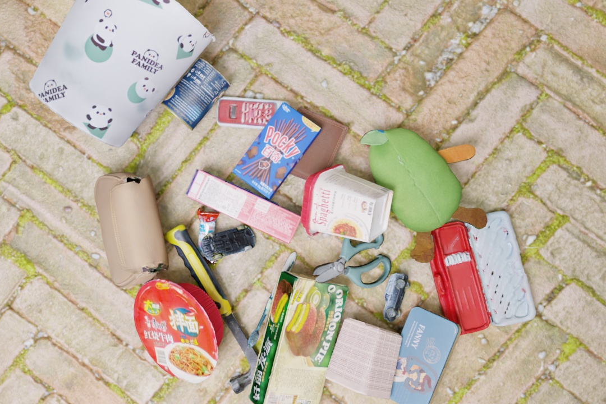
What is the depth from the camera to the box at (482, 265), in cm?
92.2
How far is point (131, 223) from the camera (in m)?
0.859
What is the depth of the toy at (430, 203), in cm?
90.3
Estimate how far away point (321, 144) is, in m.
0.928
